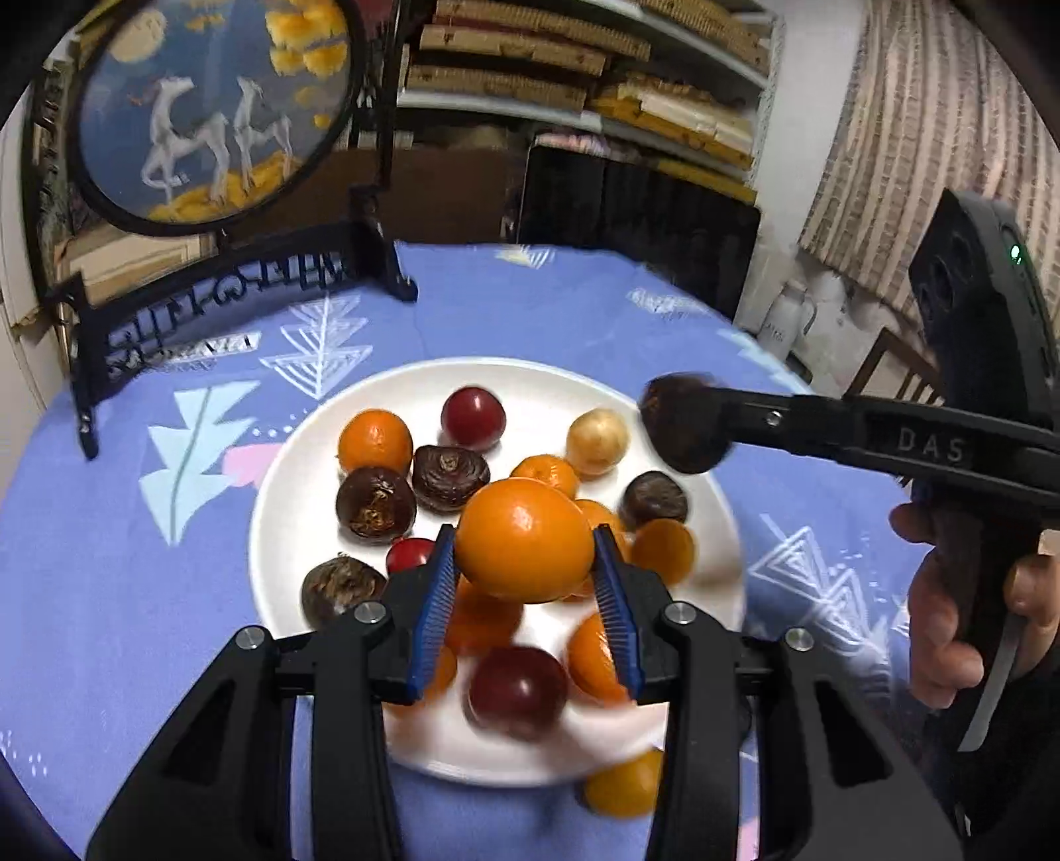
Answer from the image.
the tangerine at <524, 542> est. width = 38 millimeters
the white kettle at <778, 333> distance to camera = 1243 millimeters
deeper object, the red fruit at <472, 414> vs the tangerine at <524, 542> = the red fruit
